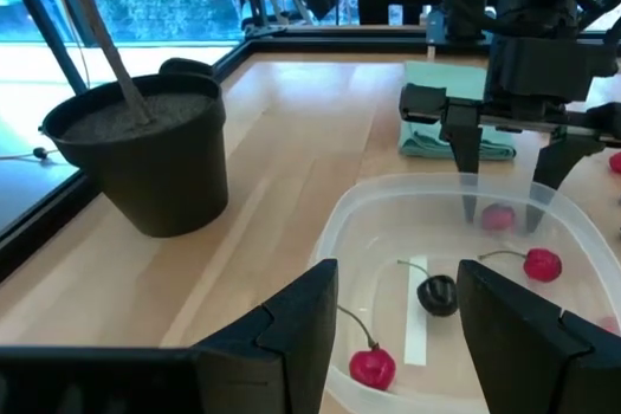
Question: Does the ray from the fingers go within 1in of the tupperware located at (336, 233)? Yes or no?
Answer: No

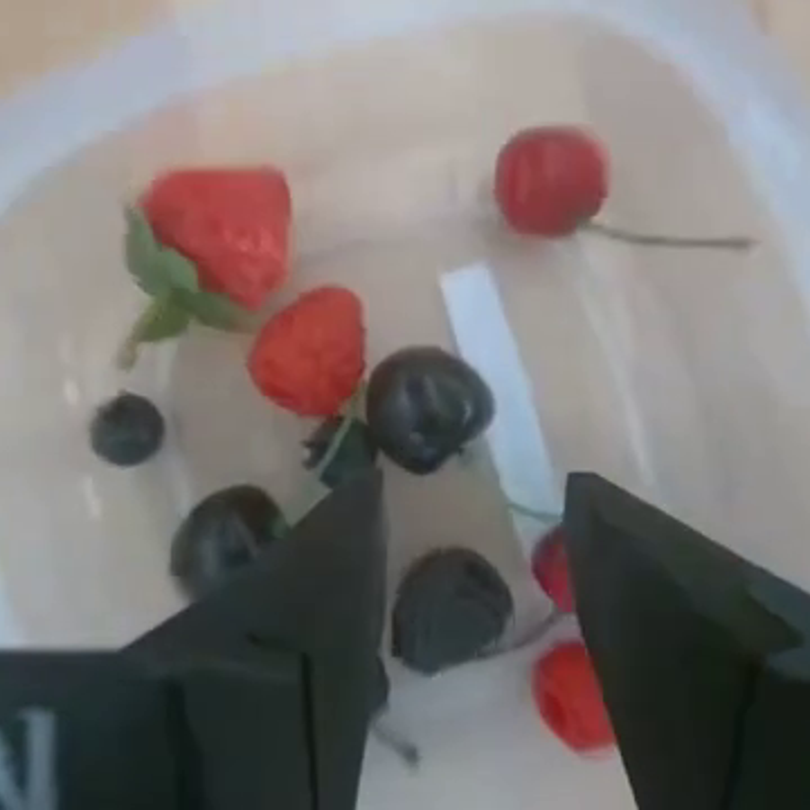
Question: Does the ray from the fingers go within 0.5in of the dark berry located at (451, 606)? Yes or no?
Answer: No

